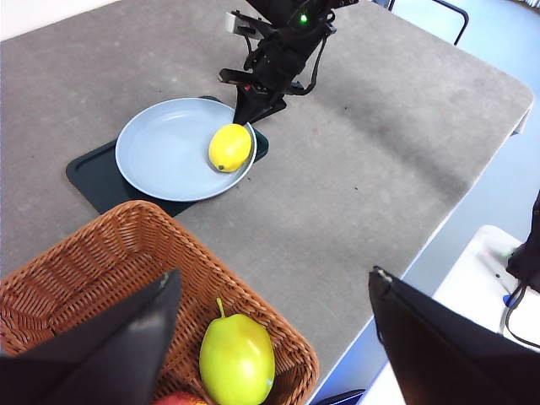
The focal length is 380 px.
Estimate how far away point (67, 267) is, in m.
0.422
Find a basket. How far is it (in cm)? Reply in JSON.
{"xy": [93, 270], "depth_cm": 44.5}
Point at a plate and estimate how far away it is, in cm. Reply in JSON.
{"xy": [164, 152], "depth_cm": 58.8}
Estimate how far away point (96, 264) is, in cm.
44.6
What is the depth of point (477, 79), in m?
0.817
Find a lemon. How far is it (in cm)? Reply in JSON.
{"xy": [229, 147], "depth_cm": 54.5}
